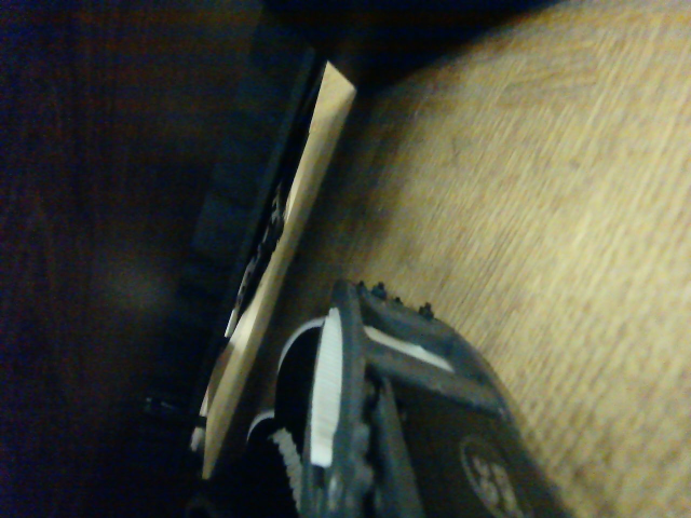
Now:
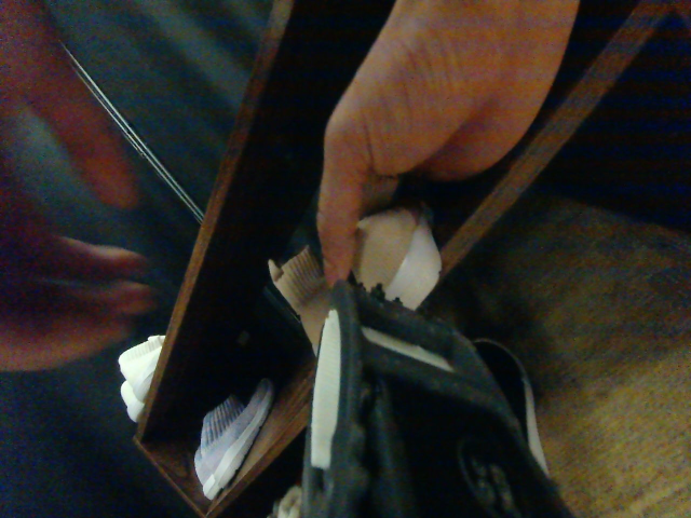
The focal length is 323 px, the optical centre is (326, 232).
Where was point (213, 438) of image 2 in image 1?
out of view
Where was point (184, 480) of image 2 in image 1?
out of view
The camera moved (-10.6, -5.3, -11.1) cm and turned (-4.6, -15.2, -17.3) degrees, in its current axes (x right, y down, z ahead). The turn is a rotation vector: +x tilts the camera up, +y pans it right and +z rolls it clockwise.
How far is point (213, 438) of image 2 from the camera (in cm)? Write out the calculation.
Same point in image 1: out of view, so can't triangulate
Estimated depth ≈ 34.7 cm
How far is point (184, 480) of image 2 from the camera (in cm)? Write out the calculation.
Same point in image 1: out of view, so can't triangulate
Estimated depth ≈ 36.1 cm
